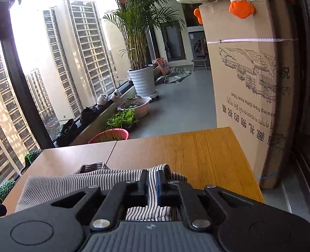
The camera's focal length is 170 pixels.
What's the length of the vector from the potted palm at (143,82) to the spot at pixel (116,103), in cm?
Around 44cm, point to point.
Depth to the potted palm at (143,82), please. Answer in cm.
Roughly 197cm from the viewpoint.
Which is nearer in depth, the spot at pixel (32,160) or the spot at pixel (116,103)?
The spot at pixel (32,160) is closest.
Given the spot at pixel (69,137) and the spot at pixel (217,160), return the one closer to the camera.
The spot at pixel (217,160) is nearer.
